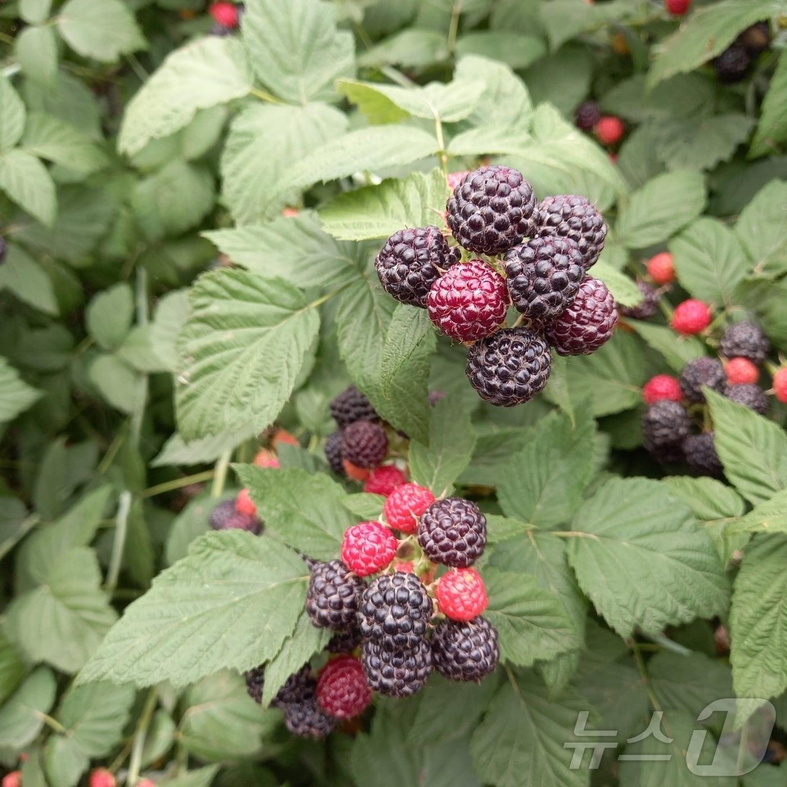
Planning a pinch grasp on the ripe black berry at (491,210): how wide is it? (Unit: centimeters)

1.5 cm

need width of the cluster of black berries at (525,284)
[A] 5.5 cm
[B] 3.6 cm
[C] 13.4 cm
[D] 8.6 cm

B

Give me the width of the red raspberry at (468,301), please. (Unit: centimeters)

1.4 cm

